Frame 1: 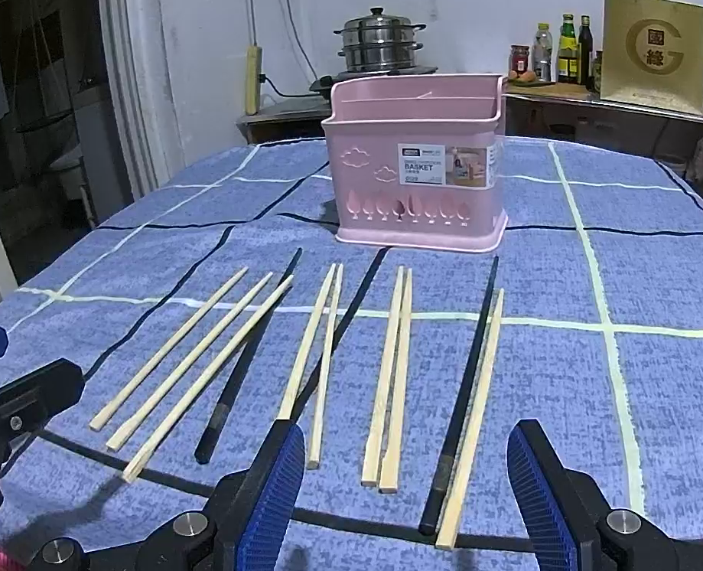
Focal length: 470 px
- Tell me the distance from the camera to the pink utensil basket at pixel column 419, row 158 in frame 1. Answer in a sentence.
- It's 0.364 m away.
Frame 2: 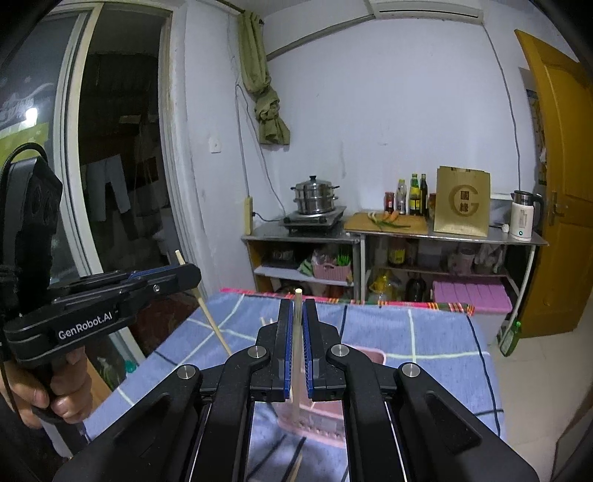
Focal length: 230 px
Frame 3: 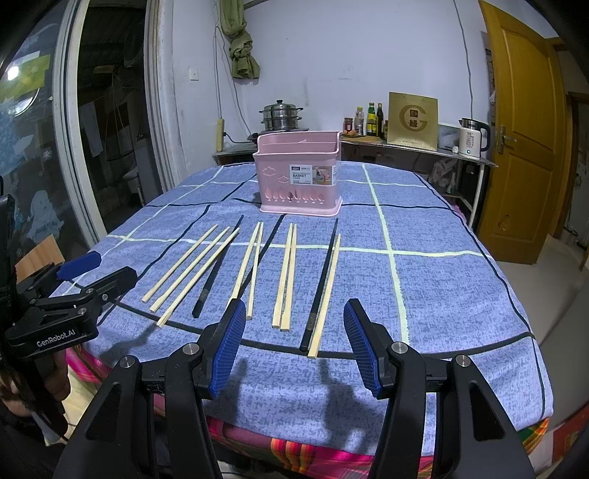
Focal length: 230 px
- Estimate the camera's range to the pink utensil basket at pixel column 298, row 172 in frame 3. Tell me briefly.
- Looks like 0.363 m.
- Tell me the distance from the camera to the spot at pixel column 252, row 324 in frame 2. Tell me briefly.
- Somewhere near 0.564 m.
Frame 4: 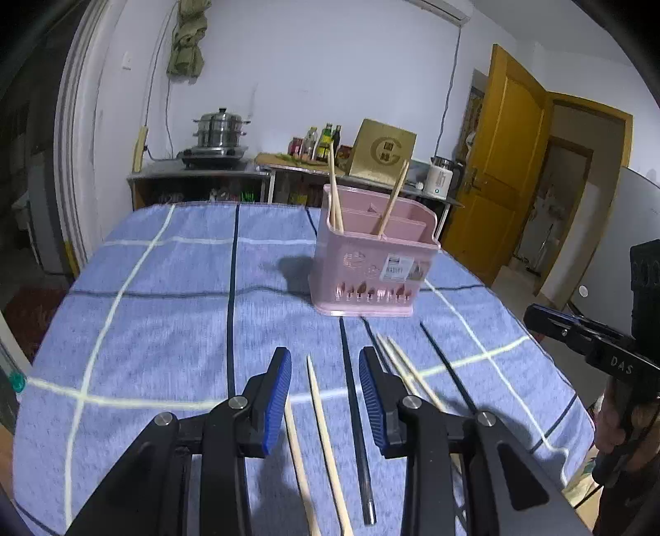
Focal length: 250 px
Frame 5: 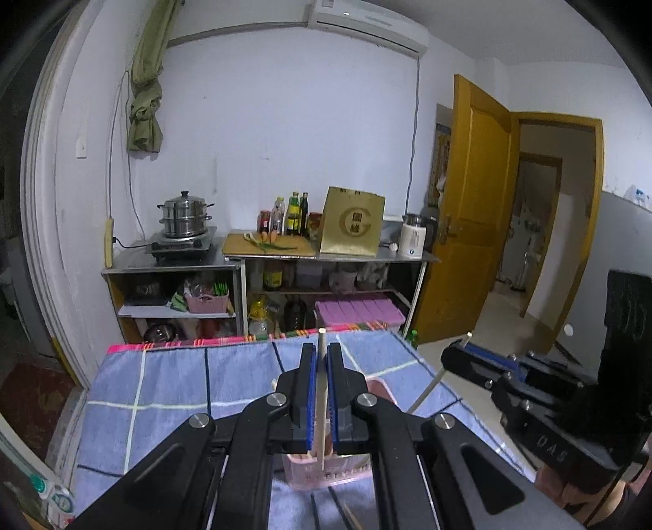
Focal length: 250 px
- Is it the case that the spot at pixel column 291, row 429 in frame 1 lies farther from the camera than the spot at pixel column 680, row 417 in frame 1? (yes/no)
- No
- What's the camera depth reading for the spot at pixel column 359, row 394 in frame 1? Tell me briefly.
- Looks like 0.249 m.
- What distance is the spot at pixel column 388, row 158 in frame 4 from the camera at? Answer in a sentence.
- I'd estimate 1.131 m.
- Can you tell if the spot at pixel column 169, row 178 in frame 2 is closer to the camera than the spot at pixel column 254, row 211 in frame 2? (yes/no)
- Yes
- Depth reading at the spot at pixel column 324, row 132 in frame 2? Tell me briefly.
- 1.450 m from the camera.
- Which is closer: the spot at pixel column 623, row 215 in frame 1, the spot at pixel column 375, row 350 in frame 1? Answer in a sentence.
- The spot at pixel column 375, row 350 in frame 1 is in front.
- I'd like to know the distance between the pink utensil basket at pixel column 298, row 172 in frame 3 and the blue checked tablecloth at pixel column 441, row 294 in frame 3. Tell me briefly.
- About 0.281 m apart.
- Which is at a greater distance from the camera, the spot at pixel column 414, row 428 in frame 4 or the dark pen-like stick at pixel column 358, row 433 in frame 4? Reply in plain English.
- The dark pen-like stick at pixel column 358, row 433 in frame 4.
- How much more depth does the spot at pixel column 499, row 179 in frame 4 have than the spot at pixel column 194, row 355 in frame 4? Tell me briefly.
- 1.121 m.
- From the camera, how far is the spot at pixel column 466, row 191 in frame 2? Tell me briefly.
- Around 0.800 m.
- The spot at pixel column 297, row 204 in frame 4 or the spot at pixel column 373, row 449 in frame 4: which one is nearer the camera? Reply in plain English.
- The spot at pixel column 373, row 449 in frame 4, I think.
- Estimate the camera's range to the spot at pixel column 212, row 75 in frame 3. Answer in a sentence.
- The camera is 1.172 m from the spot at pixel column 212, row 75 in frame 3.
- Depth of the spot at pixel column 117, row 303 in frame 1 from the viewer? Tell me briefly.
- Around 0.381 m.
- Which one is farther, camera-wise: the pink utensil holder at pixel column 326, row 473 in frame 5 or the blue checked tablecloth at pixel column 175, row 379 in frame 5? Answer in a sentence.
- The blue checked tablecloth is further.
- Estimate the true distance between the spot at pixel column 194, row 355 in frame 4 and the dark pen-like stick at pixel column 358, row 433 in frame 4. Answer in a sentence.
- My estimate is 0.172 m.
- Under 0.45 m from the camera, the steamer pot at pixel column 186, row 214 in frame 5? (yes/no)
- No
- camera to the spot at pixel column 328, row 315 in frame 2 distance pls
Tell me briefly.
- Maybe 0.554 m.
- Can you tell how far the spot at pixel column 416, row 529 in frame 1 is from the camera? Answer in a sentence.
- That's 0.171 m.
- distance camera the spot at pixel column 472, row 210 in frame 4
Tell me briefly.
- Roughly 1.441 m from the viewpoint.
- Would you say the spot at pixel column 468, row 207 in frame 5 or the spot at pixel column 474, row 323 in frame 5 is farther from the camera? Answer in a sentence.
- The spot at pixel column 474, row 323 in frame 5 is the more distant one.
